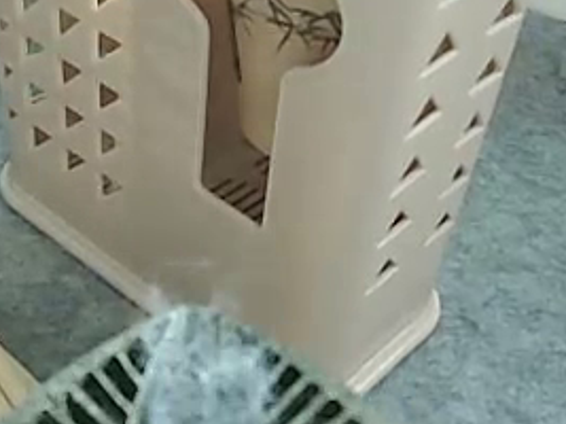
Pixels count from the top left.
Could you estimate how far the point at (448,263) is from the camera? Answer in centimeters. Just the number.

31.3

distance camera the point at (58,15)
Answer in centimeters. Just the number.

24.6

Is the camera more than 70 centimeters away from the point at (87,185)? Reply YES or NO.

NO

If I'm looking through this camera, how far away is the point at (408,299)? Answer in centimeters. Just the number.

26.7

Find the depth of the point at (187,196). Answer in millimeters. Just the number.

246

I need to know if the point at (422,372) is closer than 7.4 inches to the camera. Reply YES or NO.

NO

